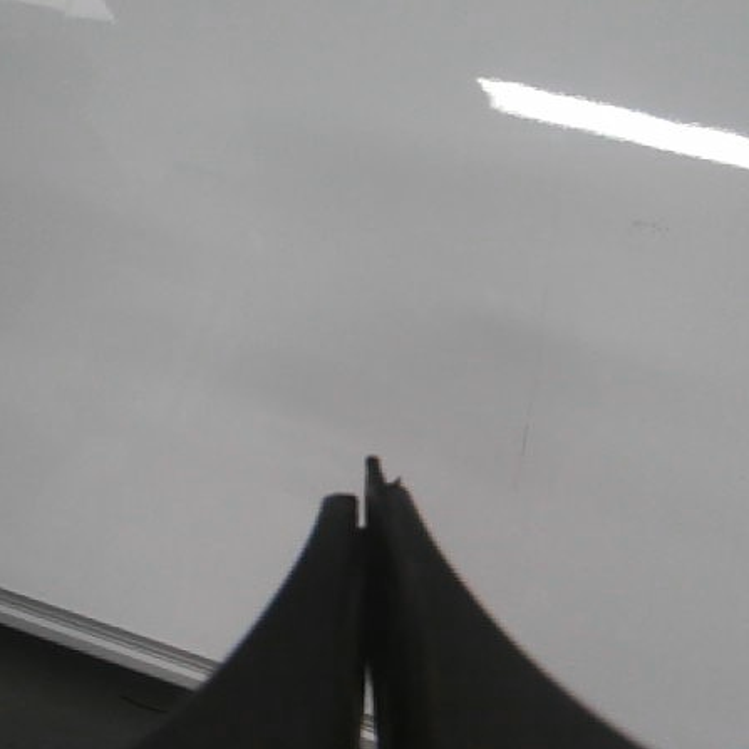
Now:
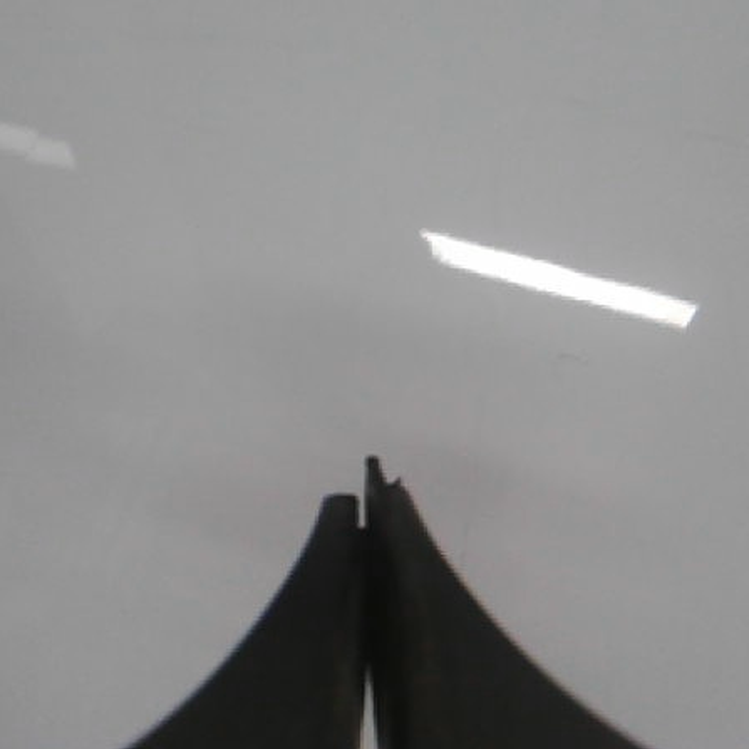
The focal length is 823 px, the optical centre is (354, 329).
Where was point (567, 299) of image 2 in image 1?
[638, 147]
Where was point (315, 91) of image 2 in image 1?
out of view
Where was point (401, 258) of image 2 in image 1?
[456, 111]
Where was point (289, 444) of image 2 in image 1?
[345, 312]
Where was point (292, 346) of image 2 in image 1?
[344, 210]
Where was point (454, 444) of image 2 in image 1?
[516, 306]
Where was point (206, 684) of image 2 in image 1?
on the gripper
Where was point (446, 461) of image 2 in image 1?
[507, 324]
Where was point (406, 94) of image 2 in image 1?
out of view
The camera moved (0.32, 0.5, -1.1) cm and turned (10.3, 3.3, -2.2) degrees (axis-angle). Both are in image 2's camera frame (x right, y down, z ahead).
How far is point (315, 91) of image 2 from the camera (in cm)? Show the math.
In image 1: out of view, so can't triangulate
Depth by eye ≈ 35.1 cm
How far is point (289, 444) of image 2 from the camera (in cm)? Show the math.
In image 1: (345, 312)
Lens distortion: small
With the camera's turn undone = (345, 312) rotated by (-10.3, -3.3, 2.2) degrees = (295, 460)
Shift in y = 460 - 444 = 16 px
Pixels from centre = 460 - 329 = 131 px
Depth = (focal length · move down - pixels from centre · move ahead) / shift = (823 · 0.5 - 131 · (-1.1)) / 16 = (411.5 - (-144.1)) / 16 = 555.6 / 16 = 34.7 cm
